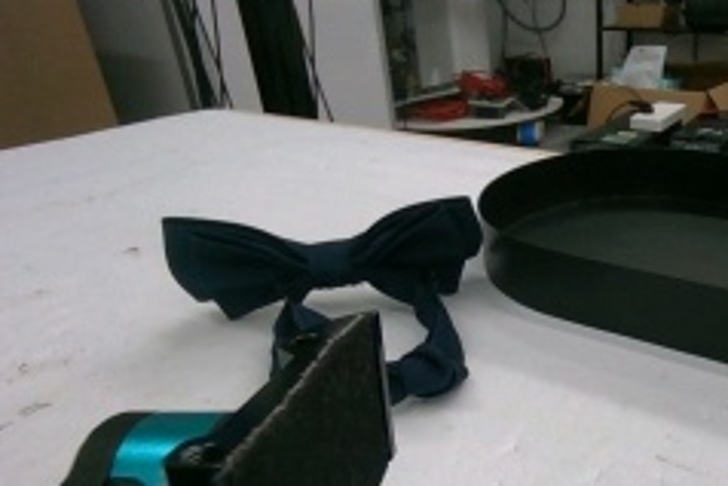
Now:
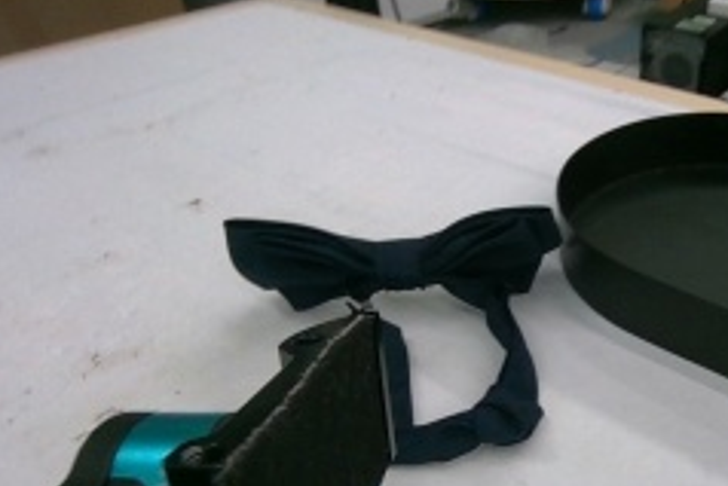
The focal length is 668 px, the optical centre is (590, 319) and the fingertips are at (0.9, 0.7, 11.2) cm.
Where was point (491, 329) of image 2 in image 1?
[419, 317]
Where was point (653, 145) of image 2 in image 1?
[569, 178]
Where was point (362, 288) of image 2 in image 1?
[296, 285]
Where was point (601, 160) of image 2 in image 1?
[521, 187]
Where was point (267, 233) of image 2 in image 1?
[204, 230]
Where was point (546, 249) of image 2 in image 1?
[468, 248]
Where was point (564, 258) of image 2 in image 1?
[487, 263]
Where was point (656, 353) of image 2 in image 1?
[574, 328]
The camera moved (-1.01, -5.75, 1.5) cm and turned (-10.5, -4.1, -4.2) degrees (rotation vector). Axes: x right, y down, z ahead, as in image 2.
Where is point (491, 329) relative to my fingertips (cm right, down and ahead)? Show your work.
Same point in image 1: (419, 317)
Lens distortion: small
Corrected for the turn = (419, 317) rotated by (10.5, 4.1, 4.2) degrees = (472, 183)
Disparity in y = 183 − 329 = -146 px
Pixels from centre = 183 − 319 = -136 px
Depth = (focal length × move down − pixels from centre × move ahead) / disparity = (668 × (-5.75) − (-136) × 1.5) / (-146) = (-3841 − (-204)) / (-146) = -3637 / (-146) = 24.9 cm
Right of the camera = (x − centre x) × depth / focal length = (491 − 590) × 24.9 / 668 = -3.7 cm
Down from the camera = (y − centre y) × depth / focal length = (329 − 319) × 24.9 / 668 = 0.4 cm
From the fingertips = (right, down, depth) − fingertips = (-3.7, 0.4, 24.9) − (0.9, 0.7, 11.2) = (-4.6, -0.3, 13.7) cm
Is that point where the fingertips would close? no
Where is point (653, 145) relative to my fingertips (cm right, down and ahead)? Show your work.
Same point in image 1: (569, 178)
Lens distortion: small
Corrected for the turn = (569, 178) rotated by (10.5, 4.1, 4.2) degrees = (633, 44)
Disparity in y = 44 − 145 = -101 px
Pixels from centre = 44 − 319 = -275 px
Depth = (focal length × move down − pixels from centre × move ahead) / disparity = (668 × (-5.75) − (-275) × 1.5) / (-101) = (-3841 − (-412.5)) / (-101) = -3428.5 / (-101) = 33.9 cm
Right of the camera = (x − centre x) × depth / focal length = (653 − 590) × 33.9 / 668 = 3.2 cm
Down from the camera = (y − centre y) × depth / focal length = (145 − 319) × 33.9 / 668 = -8.8 cm
From the fingertips = (right, down, depth) − fingertips = (3.2, -8.8, 33.9) − (0.9, 0.7, 11.2) = (2.3, -9.5, 22.7) cm
Is that point where the fingertips would close? no
